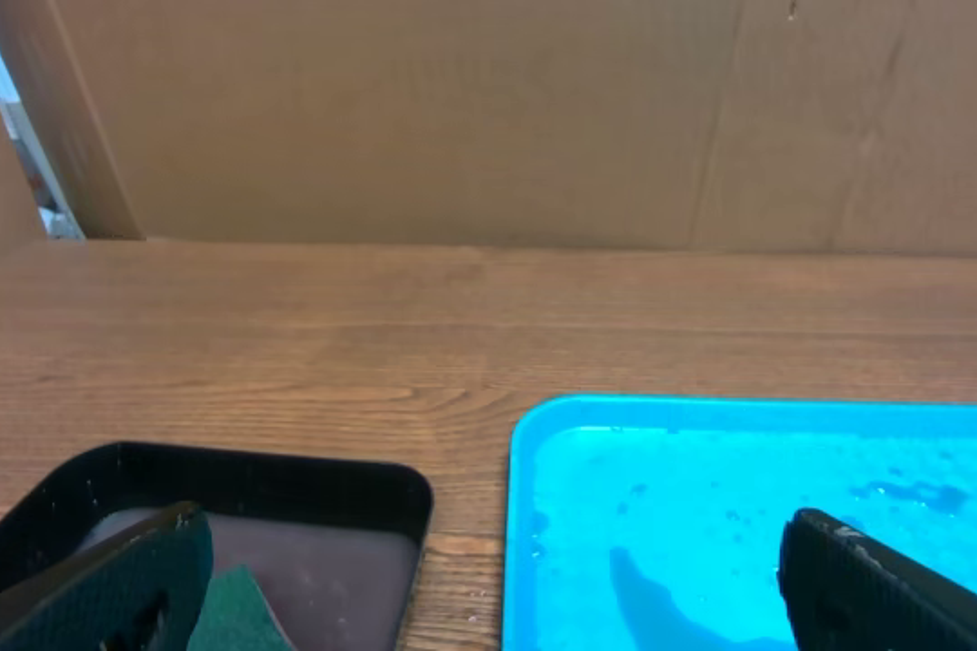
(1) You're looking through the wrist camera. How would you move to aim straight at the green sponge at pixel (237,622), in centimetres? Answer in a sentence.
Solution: The lateral and vertical move bringing the gripper in line with the green sponge at pixel (237,622) is 9.9 cm to the left and 12.9 cm down.
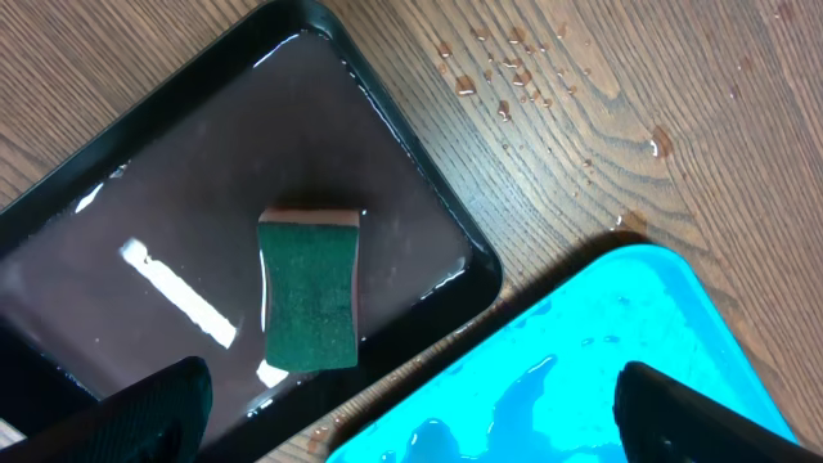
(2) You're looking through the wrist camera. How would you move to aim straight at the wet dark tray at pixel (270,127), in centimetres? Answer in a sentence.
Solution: The lateral and vertical move bringing the gripper in line with the wet dark tray at pixel (270,127) is 7.9 cm to the left and 2.2 cm up.
